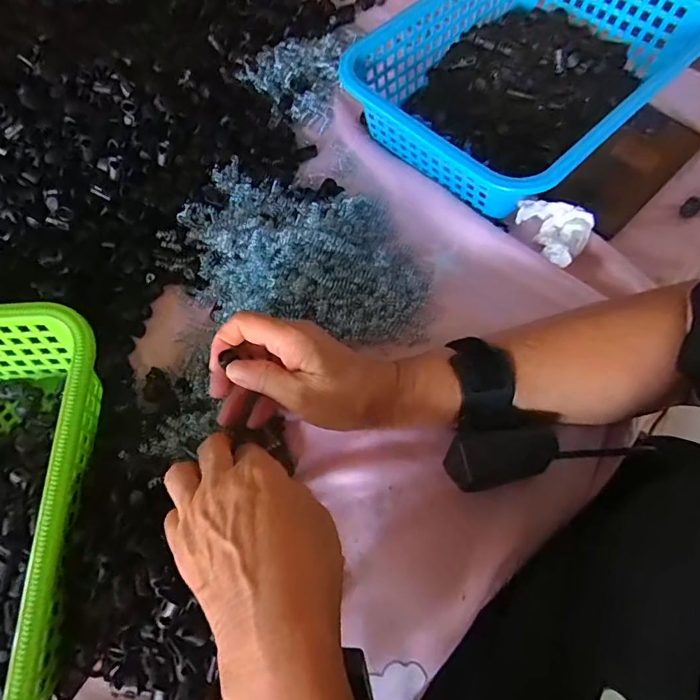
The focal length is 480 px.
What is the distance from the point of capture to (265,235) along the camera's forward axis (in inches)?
15.80

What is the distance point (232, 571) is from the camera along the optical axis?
22.6cm

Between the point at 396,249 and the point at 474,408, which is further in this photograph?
the point at 396,249

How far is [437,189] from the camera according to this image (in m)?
0.441

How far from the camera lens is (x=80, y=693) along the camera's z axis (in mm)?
308

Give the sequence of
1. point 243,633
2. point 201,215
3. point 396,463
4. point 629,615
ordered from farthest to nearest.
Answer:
point 201,215 → point 396,463 → point 629,615 → point 243,633

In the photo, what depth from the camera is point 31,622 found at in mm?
246

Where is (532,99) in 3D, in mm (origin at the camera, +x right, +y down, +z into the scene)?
(173, -240, 460)

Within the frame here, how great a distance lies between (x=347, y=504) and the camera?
34.7cm

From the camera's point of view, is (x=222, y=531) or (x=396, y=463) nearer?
(x=222, y=531)

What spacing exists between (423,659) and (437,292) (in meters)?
0.271

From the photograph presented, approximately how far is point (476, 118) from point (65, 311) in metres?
0.407

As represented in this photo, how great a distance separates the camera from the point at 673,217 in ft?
1.452

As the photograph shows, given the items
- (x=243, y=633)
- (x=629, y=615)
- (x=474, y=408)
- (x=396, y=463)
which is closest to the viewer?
(x=243, y=633)

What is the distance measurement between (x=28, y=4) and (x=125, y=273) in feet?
1.095

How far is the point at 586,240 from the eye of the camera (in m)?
0.412

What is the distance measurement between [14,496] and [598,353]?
397 millimetres

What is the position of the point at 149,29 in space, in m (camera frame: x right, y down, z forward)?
(-0.234, -0.371, 0.535)

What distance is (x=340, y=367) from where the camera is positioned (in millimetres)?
306

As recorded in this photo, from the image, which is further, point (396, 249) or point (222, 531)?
point (396, 249)

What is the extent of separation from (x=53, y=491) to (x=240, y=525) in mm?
123

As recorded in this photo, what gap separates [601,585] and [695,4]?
0.500 m

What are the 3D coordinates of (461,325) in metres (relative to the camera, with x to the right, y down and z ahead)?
(0.093, -0.021, 0.407)
